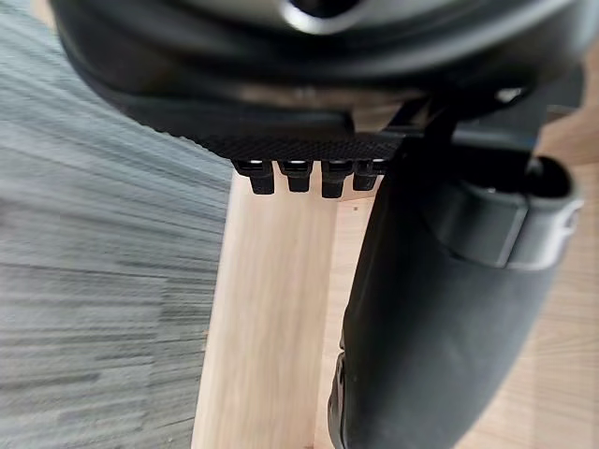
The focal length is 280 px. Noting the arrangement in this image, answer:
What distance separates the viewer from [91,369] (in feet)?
1.719

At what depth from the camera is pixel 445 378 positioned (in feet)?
0.169

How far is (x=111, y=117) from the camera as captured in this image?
548 mm

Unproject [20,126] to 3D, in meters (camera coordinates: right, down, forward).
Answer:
(-0.482, -0.184, 0.452)

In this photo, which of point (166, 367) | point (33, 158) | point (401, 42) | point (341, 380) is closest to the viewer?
point (401, 42)

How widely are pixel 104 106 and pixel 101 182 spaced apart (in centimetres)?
14.9

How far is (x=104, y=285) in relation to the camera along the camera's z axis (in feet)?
1.775

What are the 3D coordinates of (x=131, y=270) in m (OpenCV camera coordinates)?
(-0.370, 0.067, 0.575)

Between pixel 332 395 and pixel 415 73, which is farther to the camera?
pixel 332 395

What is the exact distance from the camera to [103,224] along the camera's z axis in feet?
1.769

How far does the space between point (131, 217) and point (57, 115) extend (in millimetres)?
210

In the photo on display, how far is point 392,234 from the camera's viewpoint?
0.051m

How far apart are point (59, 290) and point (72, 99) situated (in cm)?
34.5

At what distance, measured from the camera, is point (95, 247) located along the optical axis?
0.532m

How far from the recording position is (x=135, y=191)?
57.9 centimetres

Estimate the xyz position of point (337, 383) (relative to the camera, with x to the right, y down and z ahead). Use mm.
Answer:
(7, 39, 75)

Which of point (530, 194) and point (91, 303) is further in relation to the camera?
point (91, 303)

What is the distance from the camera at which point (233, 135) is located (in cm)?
6.1

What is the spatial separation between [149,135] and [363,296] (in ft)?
2.258

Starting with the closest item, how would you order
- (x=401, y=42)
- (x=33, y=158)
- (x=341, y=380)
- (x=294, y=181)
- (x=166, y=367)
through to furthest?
(x=401, y=42), (x=341, y=380), (x=294, y=181), (x=33, y=158), (x=166, y=367)

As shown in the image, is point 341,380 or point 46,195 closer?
point 341,380

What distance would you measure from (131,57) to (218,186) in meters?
0.706

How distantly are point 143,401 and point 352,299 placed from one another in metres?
0.719
